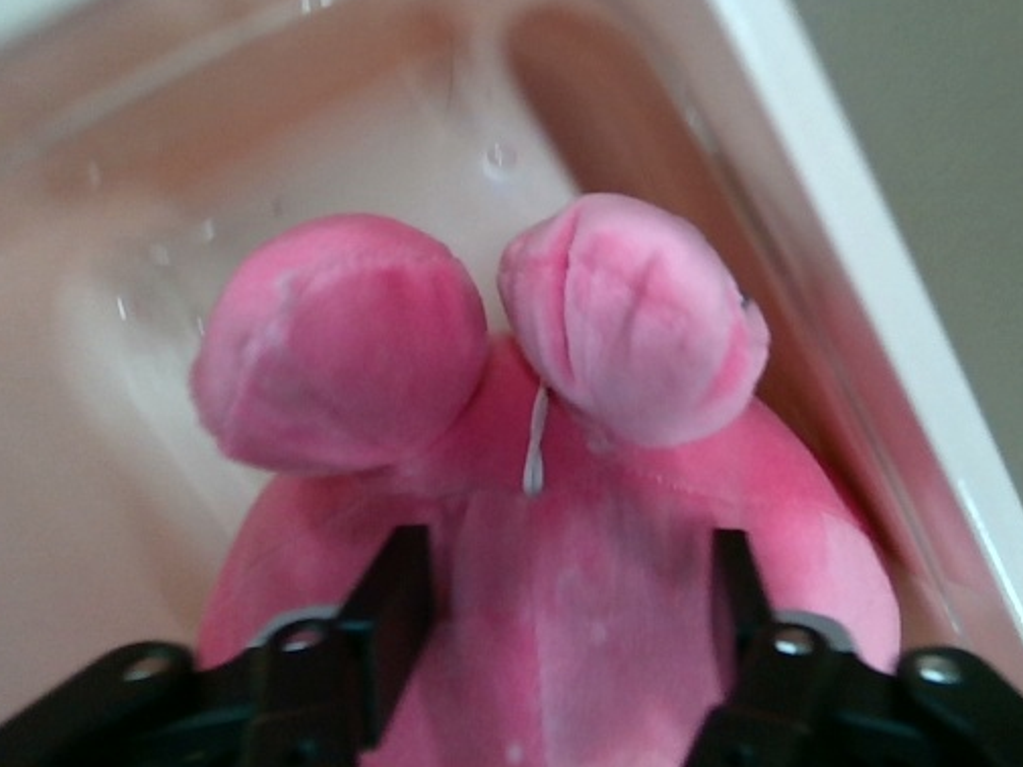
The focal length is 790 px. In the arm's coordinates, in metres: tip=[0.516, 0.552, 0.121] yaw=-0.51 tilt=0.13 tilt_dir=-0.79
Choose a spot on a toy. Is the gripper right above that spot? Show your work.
Toy: pixel (571, 453)
Going straight down, the gripper lands at: (576, 571)
Gap right in the picture ≈ -0.001 m
Gap up in the picture ≈ 0.024 m
Picture right, in the arm's axes = (cos(yaw), sin(yaw)) = (cos(-0.51), sin(-0.51)) = (0.873, -0.488)
Picture up, in the arm's axes = (-sin(yaw), cos(yaw)) = (0.488, 0.873)
Move = gap right × picture right + gap up × picture up = -0.001 × (0.873, -0.488) + 0.024 × (0.488, 0.873) = (0.011, 0.021) m
New position = tip + move = (0.516, 0.552) + (0.011, 0.021) = (0.527, 0.573) m
Distance to move = √(0.011² + 0.021²) = 0.024 m
Lined up (within 0.02 m)? 0.024 ≥ 0.02, so no
